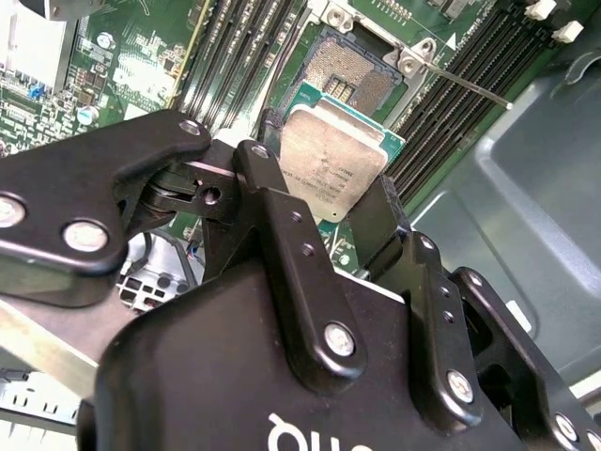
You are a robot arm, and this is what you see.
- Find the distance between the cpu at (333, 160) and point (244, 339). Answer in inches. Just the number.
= 4
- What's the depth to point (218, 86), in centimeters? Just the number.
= 21
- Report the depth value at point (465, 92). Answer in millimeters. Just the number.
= 210
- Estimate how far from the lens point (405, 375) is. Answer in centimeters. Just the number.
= 8
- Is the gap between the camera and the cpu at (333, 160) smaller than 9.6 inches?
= Yes.
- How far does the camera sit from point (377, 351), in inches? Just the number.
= 3
